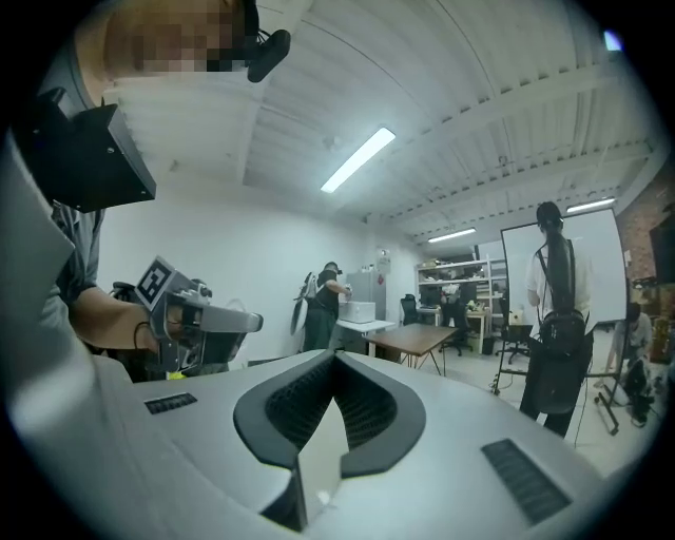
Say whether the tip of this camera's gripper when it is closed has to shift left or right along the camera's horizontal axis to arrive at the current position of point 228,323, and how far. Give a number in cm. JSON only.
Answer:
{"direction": "left", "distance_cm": 17.8}

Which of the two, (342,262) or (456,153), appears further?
(342,262)

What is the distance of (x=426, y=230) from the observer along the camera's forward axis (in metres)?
5.716

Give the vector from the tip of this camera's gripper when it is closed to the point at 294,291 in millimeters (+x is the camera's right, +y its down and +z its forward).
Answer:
(-836, 511, 3236)

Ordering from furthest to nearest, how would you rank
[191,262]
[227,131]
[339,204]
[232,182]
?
[339,204] > [232,182] > [191,262] > [227,131]

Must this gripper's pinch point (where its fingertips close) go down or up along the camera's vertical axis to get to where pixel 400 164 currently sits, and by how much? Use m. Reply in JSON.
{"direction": "up", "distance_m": 1.783}

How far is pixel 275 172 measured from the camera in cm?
301.7

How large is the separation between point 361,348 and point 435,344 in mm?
2168

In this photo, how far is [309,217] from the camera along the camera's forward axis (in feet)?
12.349

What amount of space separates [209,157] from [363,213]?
13.936 feet

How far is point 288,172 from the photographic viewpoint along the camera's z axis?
9.969 feet

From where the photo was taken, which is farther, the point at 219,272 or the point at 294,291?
the point at 294,291

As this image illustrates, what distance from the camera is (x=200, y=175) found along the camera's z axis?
8.084ft

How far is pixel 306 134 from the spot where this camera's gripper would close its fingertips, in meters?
2.999

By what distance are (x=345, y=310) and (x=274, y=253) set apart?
182.8 centimetres

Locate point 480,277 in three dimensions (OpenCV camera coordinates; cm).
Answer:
(460.5, 39.9, 400.2)

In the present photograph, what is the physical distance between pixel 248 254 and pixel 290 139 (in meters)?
2.226

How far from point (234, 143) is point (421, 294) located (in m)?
7.024

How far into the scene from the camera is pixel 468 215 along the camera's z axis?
4.214 meters

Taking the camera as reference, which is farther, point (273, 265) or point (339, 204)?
point (339, 204)

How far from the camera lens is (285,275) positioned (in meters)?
3.277

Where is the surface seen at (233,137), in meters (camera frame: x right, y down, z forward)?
(-1.725, -2.192, 2.034)

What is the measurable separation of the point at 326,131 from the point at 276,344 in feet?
13.019

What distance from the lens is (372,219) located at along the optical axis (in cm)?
464.8

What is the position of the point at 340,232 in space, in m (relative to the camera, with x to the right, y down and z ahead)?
(0.157, -0.876, 4.219)

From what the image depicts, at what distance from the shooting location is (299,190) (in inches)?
145.53

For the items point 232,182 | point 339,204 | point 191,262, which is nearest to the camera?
point 191,262
